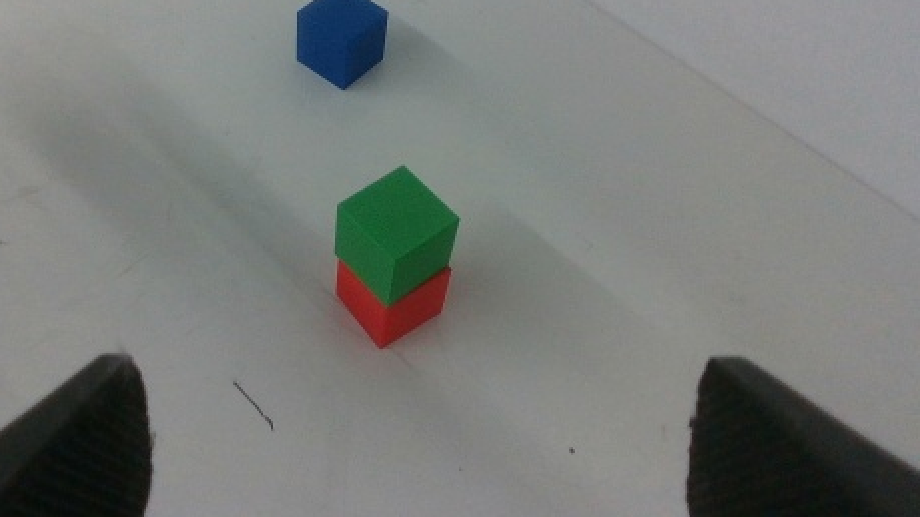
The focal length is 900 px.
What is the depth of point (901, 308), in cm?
61.8
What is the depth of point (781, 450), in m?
0.097
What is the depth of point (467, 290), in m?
0.593
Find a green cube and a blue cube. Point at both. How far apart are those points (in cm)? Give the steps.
Green cube: at (398, 224), depth ≈ 50.2 cm
Blue cube: at (340, 18), depth ≈ 66.5 cm
Gap across the image ≈ 14.8 cm
Depth gap = 66.5 − 50.2 = 16.3 cm
Distance = √(gap across the image² + depth gap²) = √(14.8² + 16.3²) = 22.0 cm
